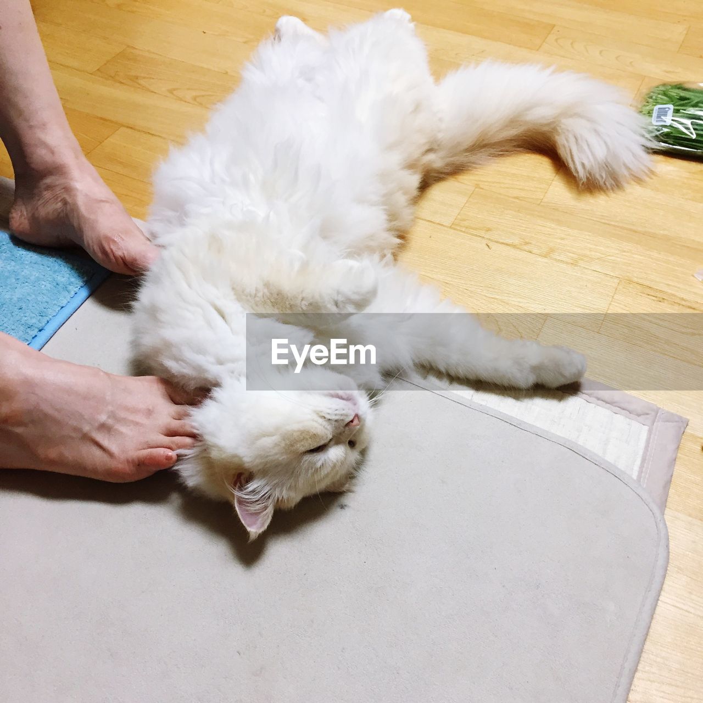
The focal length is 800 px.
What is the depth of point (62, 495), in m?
0.67
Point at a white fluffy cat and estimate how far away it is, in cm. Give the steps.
Location: (338, 238)
Opposite edges: (181, 474), (485, 65)
Apparent span = sqrt((485 - 181)^2 + (474 - 65)^2) = 510 px
Physical span ≈ 45.0 cm
Distance from the camera = focal length * physical span / apparent span = 800 * 45.0 / 510 = 70.6 cm
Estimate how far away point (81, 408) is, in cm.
64.6
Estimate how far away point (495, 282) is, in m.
0.78
